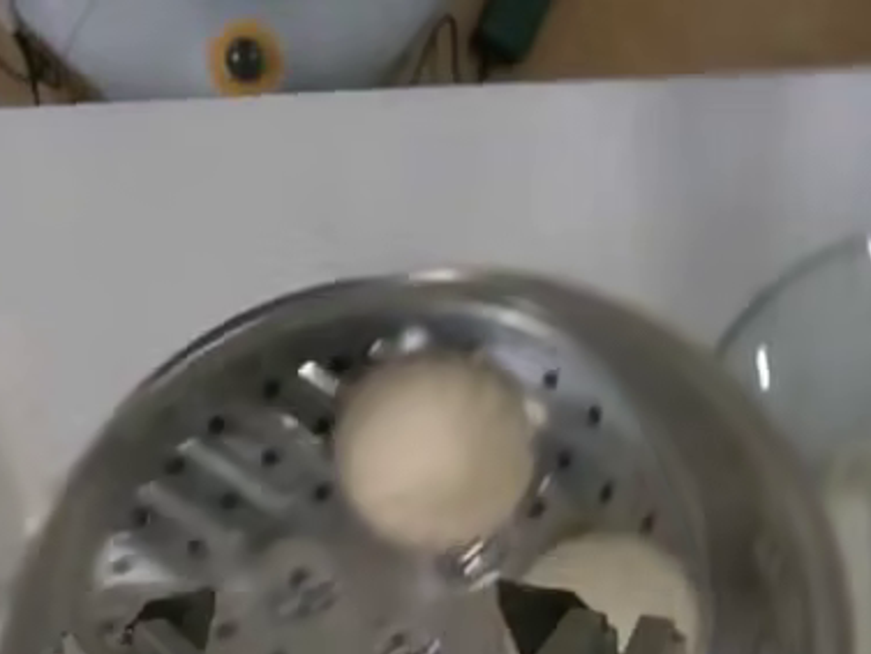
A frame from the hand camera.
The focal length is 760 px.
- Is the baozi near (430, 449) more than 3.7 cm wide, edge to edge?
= yes
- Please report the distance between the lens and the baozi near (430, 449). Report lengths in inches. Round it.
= 10
